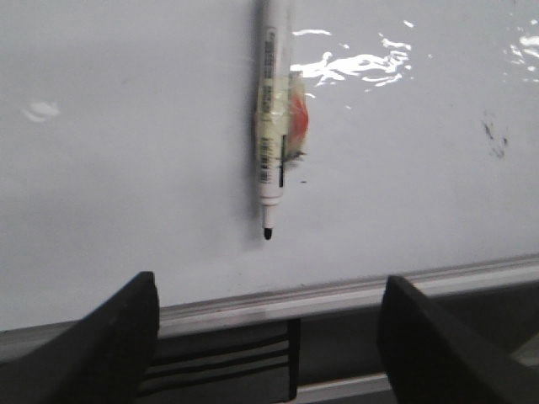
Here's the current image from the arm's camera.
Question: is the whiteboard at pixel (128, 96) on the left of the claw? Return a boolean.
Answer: True

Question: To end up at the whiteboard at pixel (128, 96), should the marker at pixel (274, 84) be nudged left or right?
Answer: Left

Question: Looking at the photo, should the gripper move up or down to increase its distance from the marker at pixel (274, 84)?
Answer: Down

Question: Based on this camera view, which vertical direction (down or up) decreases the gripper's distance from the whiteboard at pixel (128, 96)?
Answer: Up

